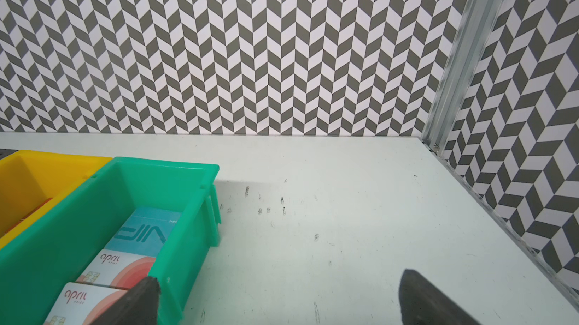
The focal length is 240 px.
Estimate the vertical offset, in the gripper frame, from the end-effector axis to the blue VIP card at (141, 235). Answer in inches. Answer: Shift 4.2 in down.
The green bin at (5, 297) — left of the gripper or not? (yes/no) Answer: yes
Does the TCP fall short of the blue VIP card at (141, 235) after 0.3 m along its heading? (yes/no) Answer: no
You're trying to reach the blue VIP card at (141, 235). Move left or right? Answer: Left, no doubt.
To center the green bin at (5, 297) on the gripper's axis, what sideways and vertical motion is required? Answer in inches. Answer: Move the gripper 6.9 in left and 2.8 in down.
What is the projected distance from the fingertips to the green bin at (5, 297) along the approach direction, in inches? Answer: 1.6 in along the approach axis.
